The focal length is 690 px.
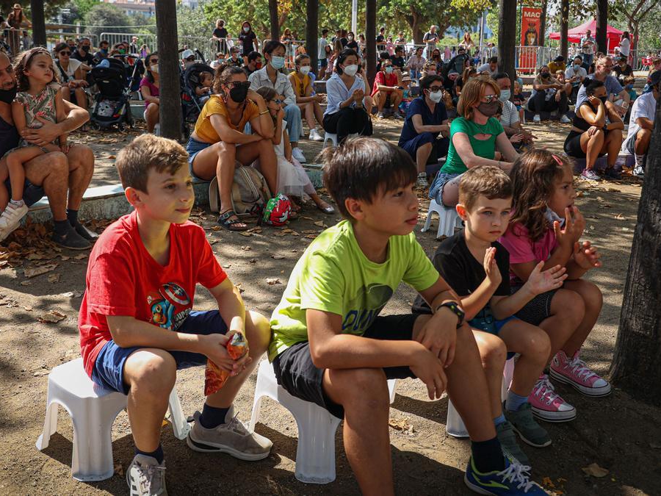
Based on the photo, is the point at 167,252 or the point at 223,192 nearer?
the point at 167,252

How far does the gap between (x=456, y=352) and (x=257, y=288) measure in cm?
256

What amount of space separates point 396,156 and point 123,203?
4.36 m

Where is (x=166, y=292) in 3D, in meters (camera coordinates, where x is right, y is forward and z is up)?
(-0.66, 2.73, -0.18)

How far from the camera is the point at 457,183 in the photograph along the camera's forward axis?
5.91 m

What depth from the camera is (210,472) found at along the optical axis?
2773 mm

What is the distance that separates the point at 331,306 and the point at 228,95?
4.32 metres

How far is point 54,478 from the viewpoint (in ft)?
8.83

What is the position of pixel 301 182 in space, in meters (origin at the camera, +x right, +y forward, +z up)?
(-0.29, 6.85, 0.65)

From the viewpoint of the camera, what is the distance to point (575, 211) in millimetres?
3232

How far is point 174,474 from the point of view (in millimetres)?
2746

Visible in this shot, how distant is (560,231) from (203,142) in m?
4.21

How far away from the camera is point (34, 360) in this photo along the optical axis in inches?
146

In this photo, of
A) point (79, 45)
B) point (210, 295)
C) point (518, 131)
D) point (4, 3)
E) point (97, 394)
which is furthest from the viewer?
point (4, 3)

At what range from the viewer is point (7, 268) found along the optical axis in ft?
16.4

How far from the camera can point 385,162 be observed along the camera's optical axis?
2.48 m

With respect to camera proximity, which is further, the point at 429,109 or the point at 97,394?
the point at 429,109

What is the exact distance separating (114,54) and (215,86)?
13.9 m

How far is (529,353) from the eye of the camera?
9.82 ft

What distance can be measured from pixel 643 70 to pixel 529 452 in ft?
163

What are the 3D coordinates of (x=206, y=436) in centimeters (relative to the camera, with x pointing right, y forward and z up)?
(-52, 287, -79)

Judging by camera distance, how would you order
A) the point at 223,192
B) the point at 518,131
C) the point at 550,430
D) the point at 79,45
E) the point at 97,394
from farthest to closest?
the point at 79,45 → the point at 518,131 → the point at 223,192 → the point at 550,430 → the point at 97,394

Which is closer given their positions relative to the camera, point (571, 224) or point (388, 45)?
point (571, 224)
